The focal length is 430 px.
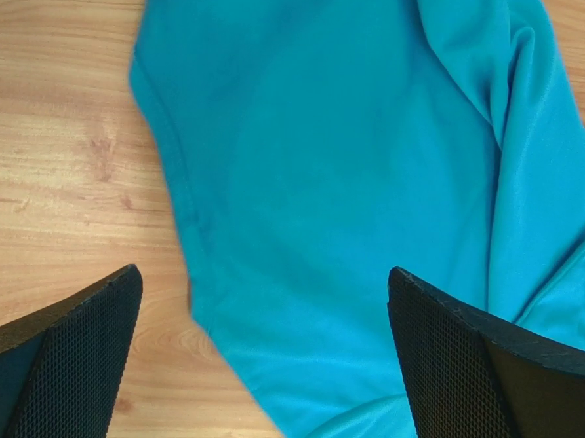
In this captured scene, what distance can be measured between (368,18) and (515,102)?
117 mm

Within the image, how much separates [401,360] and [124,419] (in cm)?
23.1

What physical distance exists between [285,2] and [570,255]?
11.50 inches

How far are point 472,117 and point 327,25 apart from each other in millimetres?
119

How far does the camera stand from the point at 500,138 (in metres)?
0.301

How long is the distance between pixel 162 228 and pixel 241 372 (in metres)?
0.119

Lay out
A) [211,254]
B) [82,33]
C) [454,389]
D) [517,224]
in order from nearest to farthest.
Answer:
[454,389], [82,33], [211,254], [517,224]

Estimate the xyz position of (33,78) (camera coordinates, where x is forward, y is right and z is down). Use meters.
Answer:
(0.217, -0.138, -0.075)

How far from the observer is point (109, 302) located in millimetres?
114

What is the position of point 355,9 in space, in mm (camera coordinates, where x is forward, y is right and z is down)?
(252, 36, -123)

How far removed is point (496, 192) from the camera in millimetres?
316

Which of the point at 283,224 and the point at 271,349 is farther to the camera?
the point at 271,349

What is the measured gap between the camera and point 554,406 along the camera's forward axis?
0.214 ft

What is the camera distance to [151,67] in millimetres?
231

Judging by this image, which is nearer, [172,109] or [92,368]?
[92,368]

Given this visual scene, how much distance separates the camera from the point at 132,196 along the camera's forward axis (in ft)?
0.810

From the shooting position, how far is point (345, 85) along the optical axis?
26.4 centimetres

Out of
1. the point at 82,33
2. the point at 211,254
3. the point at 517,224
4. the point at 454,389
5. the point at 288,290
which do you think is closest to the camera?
the point at 454,389

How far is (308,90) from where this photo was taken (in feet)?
0.846

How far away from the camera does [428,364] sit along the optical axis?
0.113 meters

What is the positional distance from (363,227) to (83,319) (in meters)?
0.219

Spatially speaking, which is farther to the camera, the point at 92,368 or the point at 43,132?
the point at 43,132

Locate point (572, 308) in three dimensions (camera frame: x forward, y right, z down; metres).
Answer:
(0.361, 0.229, 0.074)
